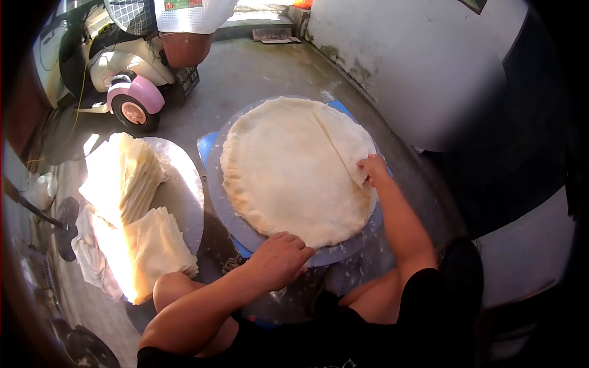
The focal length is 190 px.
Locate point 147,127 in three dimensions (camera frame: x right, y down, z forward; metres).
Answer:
(-0.837, -0.270, 0.823)

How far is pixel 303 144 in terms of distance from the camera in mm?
587

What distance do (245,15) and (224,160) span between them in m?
2.092

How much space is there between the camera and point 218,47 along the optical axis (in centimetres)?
135.5

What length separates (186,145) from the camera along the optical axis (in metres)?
0.916

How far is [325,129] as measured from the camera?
2.079 ft

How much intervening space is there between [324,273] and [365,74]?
1.578m

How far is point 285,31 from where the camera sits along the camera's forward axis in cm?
172.1

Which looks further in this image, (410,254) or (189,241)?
(189,241)

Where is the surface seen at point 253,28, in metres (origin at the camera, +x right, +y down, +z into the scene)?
(-0.427, -1.561, 1.541)

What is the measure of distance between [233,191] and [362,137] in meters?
0.481

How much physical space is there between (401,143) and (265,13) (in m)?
2.105

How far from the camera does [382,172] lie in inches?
18.47

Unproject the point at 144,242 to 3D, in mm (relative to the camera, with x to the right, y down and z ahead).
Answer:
(-372, 172, 341)

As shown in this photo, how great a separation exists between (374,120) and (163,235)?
1.520m

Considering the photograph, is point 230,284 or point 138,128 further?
point 138,128

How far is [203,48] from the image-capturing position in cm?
68.0

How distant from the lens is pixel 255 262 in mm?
276

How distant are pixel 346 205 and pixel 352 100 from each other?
3.865 feet

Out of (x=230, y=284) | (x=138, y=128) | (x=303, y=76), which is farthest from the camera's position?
(x=303, y=76)

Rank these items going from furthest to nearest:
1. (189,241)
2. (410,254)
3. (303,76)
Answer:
(303,76), (189,241), (410,254)

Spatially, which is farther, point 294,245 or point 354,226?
point 354,226

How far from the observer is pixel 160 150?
0.570 m
